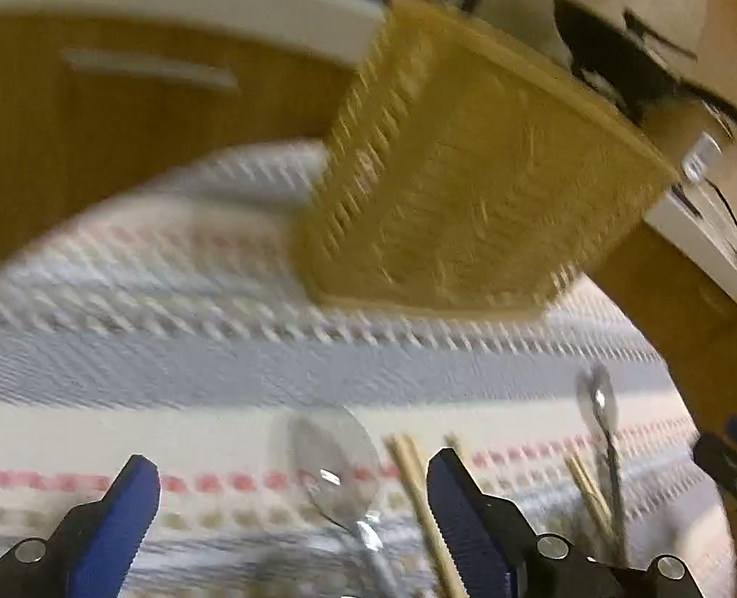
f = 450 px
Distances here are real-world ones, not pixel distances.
The distance separating point x=6, y=509 and point x=545, y=288 is roughly 0.313 m.
Looking through the camera, point x=553, y=19 is about 0.838 m away.
Given point x=516, y=235 and point x=447, y=490, the farther one from the lens is point x=516, y=235.
